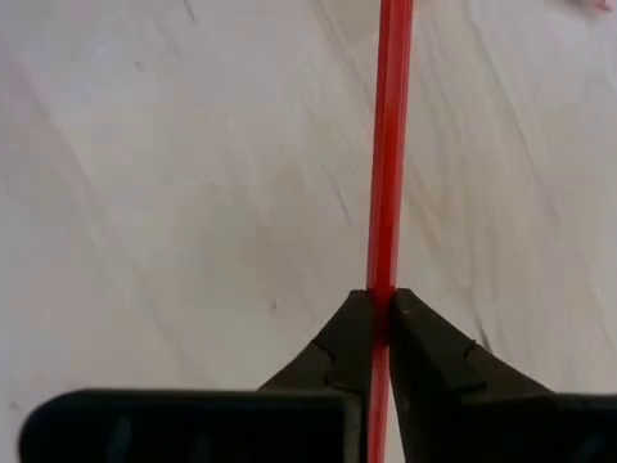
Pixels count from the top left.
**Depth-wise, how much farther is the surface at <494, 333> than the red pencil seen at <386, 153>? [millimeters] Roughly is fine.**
Measured from the camera, the surface at <494, 333> sits behind the red pencil seen at <386, 153> by 54 millimetres.

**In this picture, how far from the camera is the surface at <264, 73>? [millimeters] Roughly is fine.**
The camera is separated from the surface at <264, 73> by 139 millimetres.

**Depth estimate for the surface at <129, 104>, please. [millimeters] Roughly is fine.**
From where the picture was taken, the surface at <129, 104> is about 142 millimetres away.

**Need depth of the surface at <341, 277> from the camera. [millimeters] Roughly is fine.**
Measured from the camera, the surface at <341, 277> is 145 millimetres away.

